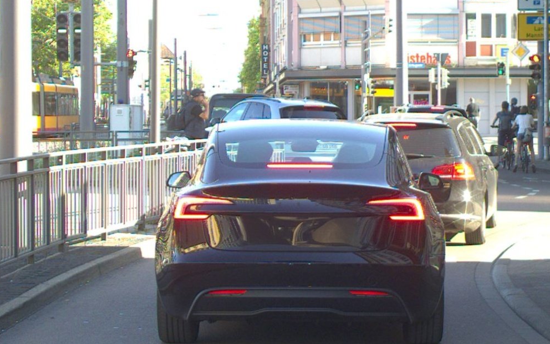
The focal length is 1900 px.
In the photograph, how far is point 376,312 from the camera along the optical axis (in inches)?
445

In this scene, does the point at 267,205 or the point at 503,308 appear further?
the point at 503,308

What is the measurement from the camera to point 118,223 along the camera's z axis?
19.5 m

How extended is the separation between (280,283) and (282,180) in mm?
627

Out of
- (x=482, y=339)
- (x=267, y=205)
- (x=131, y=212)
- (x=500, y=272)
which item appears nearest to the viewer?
(x=267, y=205)

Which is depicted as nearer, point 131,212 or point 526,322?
point 526,322

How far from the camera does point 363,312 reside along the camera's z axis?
1130 centimetres

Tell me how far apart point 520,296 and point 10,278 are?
4.13 meters

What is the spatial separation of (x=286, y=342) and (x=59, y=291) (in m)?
3.09

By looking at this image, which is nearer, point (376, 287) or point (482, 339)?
point (376, 287)

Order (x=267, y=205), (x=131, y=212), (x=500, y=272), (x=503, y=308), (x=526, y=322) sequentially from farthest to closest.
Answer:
(x=131, y=212), (x=500, y=272), (x=503, y=308), (x=526, y=322), (x=267, y=205)

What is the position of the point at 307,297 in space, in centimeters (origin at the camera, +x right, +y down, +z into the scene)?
(19, 73, 1122)

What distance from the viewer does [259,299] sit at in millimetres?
11353

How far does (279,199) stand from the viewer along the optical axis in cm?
1117

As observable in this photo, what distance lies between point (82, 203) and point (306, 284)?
719 cm

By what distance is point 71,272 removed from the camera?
16.1 metres

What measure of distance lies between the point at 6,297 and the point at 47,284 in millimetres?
898

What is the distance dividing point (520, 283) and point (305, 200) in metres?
5.47

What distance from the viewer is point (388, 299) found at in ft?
37.1

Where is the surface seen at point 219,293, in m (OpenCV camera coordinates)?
(-0.33, 0.72, 11.39)

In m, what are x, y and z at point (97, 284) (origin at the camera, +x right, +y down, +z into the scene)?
(-1.50, 0.95, 16.14)

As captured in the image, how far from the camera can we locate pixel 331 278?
11311 millimetres

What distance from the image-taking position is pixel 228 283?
37.2 feet
